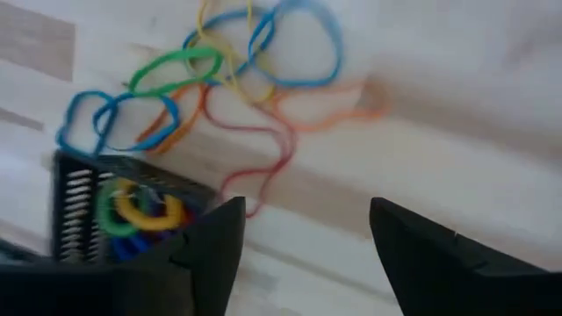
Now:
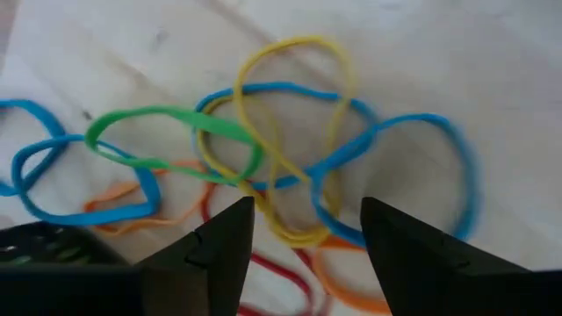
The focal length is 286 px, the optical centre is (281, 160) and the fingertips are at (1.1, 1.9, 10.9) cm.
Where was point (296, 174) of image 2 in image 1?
[247, 60]
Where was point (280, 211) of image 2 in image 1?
[244, 87]
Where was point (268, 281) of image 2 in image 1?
[251, 141]
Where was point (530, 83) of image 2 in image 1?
out of view
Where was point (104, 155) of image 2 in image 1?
[140, 96]
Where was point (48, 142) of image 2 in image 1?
[106, 106]
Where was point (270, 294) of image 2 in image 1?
[255, 151]
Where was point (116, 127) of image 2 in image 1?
[143, 81]
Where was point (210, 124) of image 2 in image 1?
[192, 52]
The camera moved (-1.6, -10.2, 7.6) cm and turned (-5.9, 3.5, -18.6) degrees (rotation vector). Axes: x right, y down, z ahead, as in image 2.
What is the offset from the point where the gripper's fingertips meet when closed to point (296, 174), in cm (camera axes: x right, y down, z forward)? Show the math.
Match in image 1: (247, 60)
Lens distortion: small
With the camera's turn undone = (247, 60) rotated by (5.9, -3.5, 18.6) degrees = (268, 16)
Disparity in y = 16 - 174 = -158 px
Pixels from centre = 16 - 160 = -144 px
Depth = (focal length × move down - pixels from centre × move ahead) / disparity = (286 × (-10.2) - (-144) × 7.6) / (-158) = (-2917.2 - (-1094.4)) / (-158) = -1822.8 / (-158) = 11.5 cm
Right of the camera = (x - centre x) × depth / focal length = (296 - 281) × 11.5 / 286 = 0.6 cm
Down from the camera = (y - centre y) × depth / focal length = (174 - 160) × 11.5 / 286 = 0.6 cm
Offset = (right, down, depth) - fingertips = (0.6, 0.6, 11.5) - (1.1, 1.9, 10.9) = (-0.5, -1.3, 0.6) cm
Would the fingertips close on that exact spot? maybe
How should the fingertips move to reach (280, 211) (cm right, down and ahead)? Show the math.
Match in image 1: (244, 87)
Lens distortion: small
With the camera's turn undone = (244, 87) rotated by (5.9, -3.5, 18.6) degrees = (256, 43)
Disparity in y = 43 - 211 = -168 px
Pixels from centre = 43 - 160 = -117 px
Depth = (focal length × move down - pixels from centre × move ahead) / disparity = (286 × (-10.2) - (-117) × 7.6) / (-168) = (-2917.2 - (-889.2)) / (-168) = -2028 / (-168) = 12.1 cm
Right of the camera = (x - centre x) × depth / focal length = (280 - 281) × 12.1 / 286 = 0.0 cm
Down from the camera = (y - centre y) × depth / focal length = (211 - 160) × 12.1 / 286 = 2.2 cm
Offset = (right, down, depth) - fingertips = (0.0, 2.2, 12.1) - (1.1, 1.9, 10.9) = (-1.1, 0.3, 1.2) cm
Would the fingertips close on that exact spot? maybe
